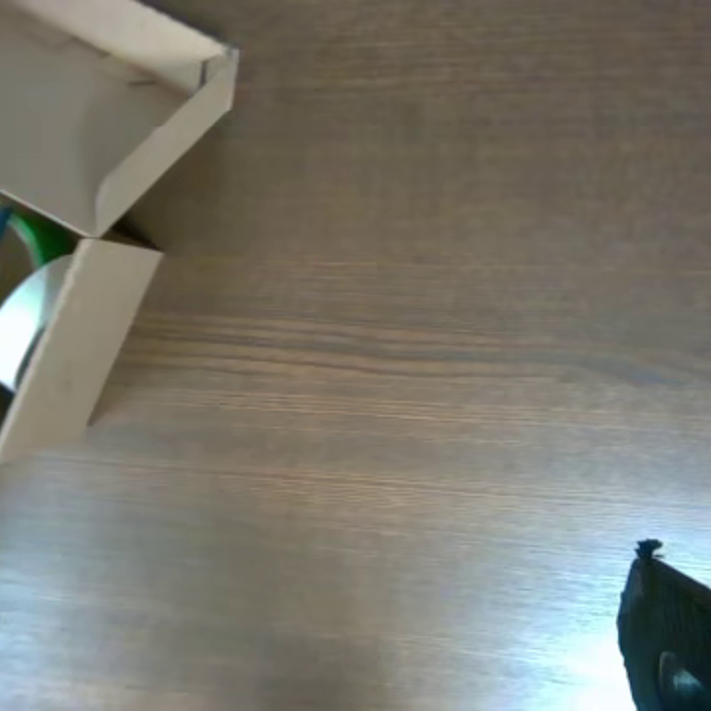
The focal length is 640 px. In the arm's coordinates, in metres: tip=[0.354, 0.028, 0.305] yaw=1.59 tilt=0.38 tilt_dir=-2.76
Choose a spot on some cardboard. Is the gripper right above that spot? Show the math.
Cardboard: at (58, 95)
Where the gripper would land: (382, 374)
Offset right in the picture ≈ -0.188 m
Offset up in the picture ≈ 0.165 m
Picture right, in the arm's axes = (cos(yaw), sin(yaw)) = (cos(1.59), sin(1.59)) = (-0.019, 1.000)
Picture up, in the arm's axes = (-sin(yaw), cos(yaw)) = (-1.000, -0.019)
Move = offset right · picture right + offset up · picture up = -0.188 · (-0.019, 1.000) + 0.165 · (-1.000, -0.019) = (-0.161, -0.191) m
New position = tip + move = (0.354, 0.028) + (-0.161, -0.191) = (0.193, -0.163) m
Distance to move = √((-0.161)² + (-0.191)²) = 0.250 m
Lined up (within 0.02 m)? 0.250 ≥ 0.02, so no
